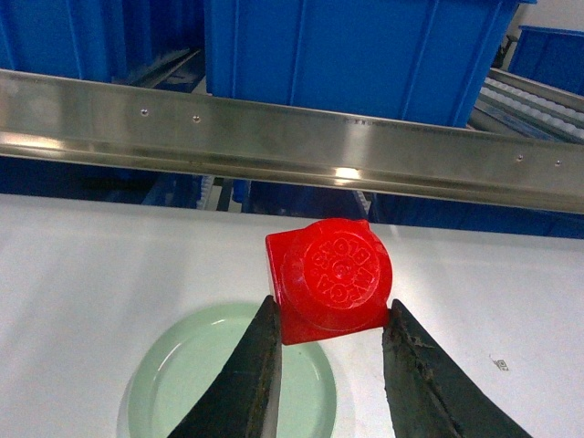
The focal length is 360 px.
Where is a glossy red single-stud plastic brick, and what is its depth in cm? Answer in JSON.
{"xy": [331, 265], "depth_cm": 9.6}
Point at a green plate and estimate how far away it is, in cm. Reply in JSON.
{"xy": [189, 355], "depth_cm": 36.0}
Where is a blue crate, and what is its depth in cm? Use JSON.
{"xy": [548, 57], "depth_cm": 119.5}
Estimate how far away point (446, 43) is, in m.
0.398
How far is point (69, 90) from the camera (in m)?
0.388
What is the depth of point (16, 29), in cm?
36.1
